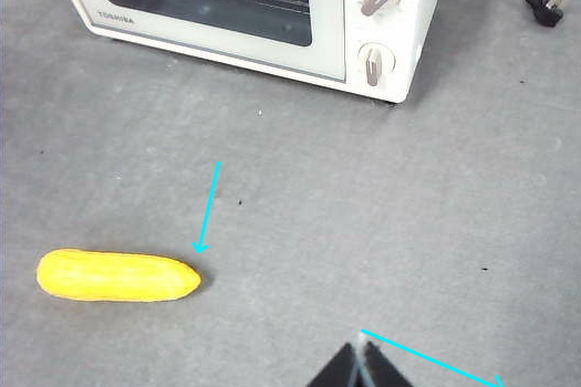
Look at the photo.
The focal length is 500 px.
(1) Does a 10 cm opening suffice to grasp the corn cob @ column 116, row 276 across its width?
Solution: yes
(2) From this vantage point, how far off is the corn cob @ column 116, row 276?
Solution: I'd say 42.1 cm.
